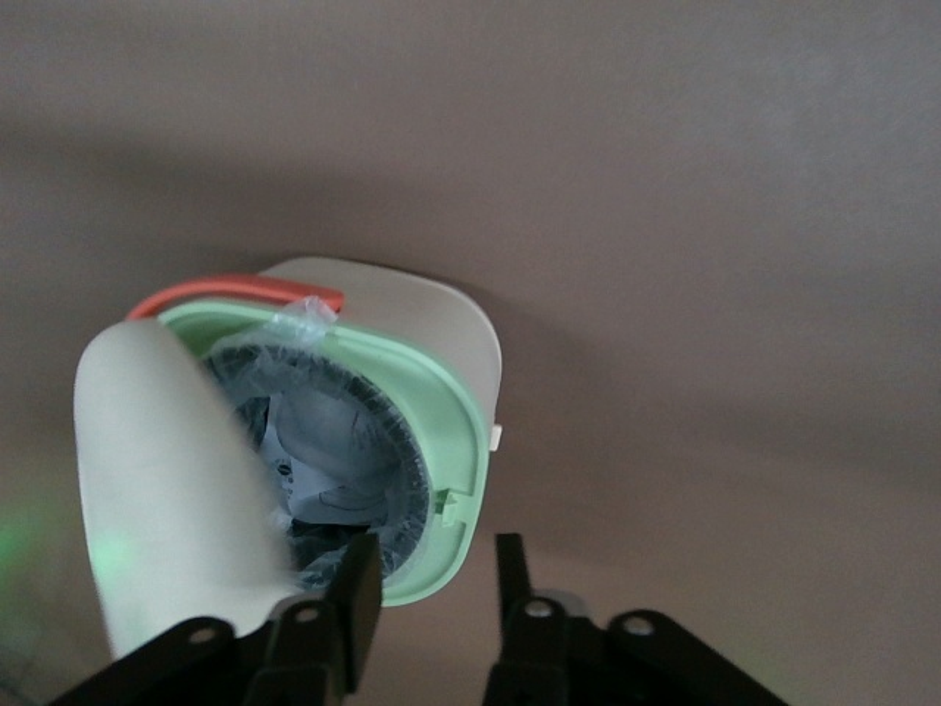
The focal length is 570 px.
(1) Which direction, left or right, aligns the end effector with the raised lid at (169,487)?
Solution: Left.
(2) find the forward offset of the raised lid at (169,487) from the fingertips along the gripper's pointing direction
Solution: 0.055 metres.
